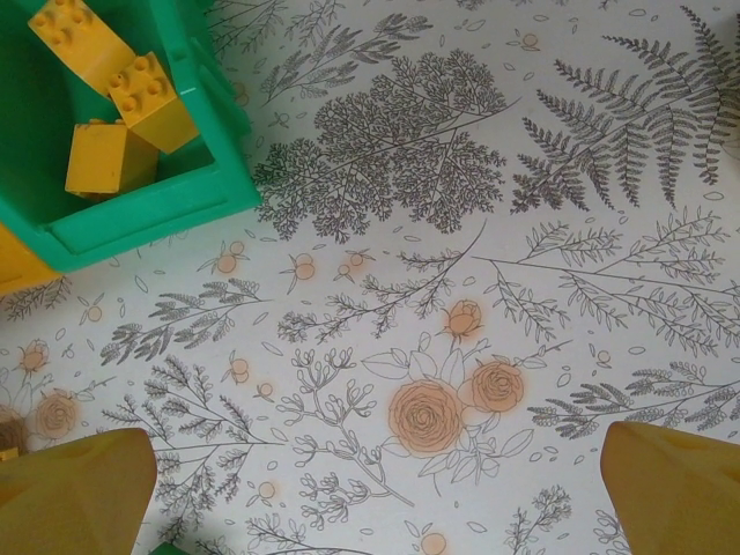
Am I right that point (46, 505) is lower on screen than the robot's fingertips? yes
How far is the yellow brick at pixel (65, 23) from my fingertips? 291 millimetres
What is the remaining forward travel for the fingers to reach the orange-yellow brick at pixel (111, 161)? 178 millimetres
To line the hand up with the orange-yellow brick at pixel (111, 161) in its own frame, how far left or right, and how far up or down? 142 millimetres to the left; 26 millimetres up
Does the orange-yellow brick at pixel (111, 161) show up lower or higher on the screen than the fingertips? higher
